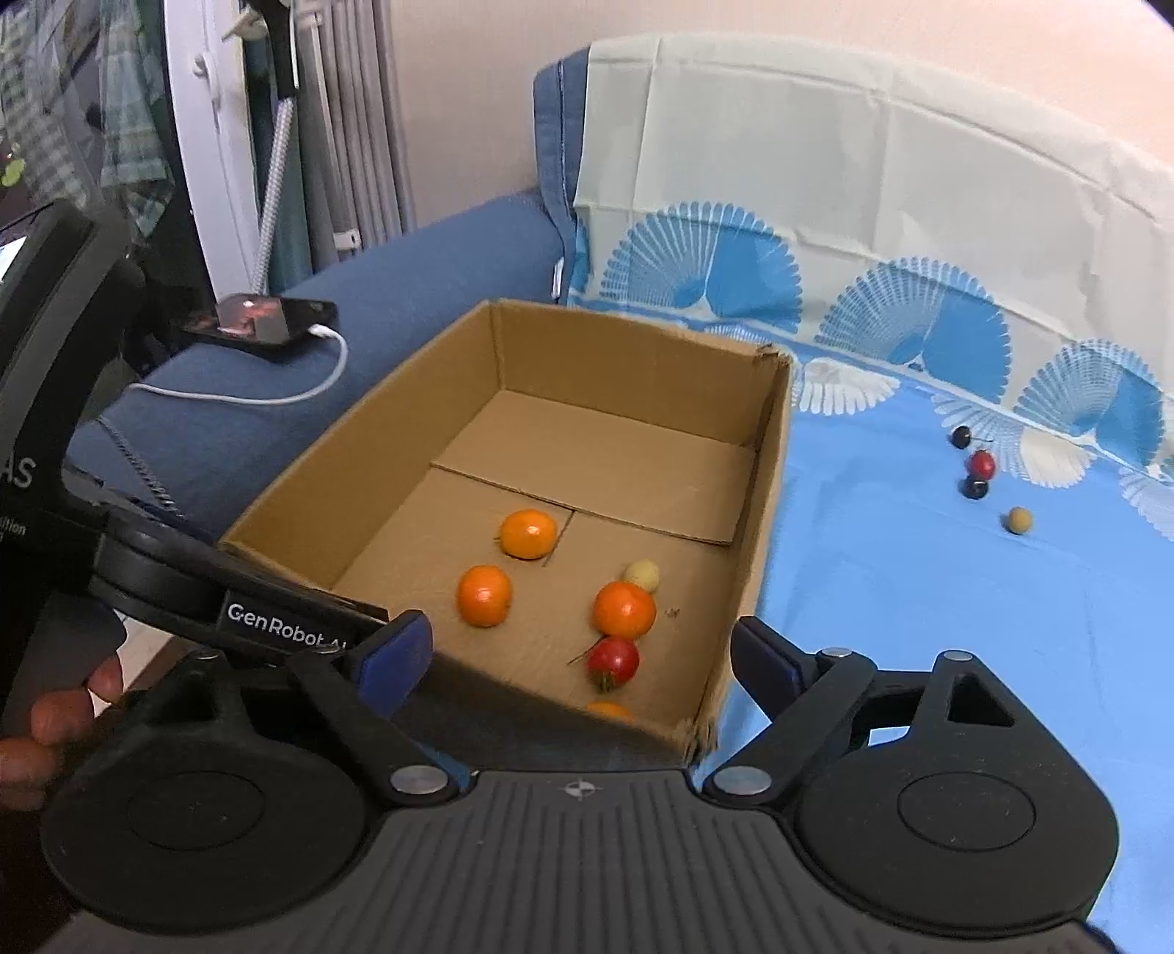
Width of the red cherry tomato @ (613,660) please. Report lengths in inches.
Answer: approximately 1.2 inches
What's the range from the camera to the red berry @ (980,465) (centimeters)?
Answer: approximately 47.5 centimeters
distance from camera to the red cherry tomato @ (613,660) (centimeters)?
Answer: approximately 30.1 centimeters
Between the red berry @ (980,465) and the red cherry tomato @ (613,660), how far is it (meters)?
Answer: approximately 0.461 meters
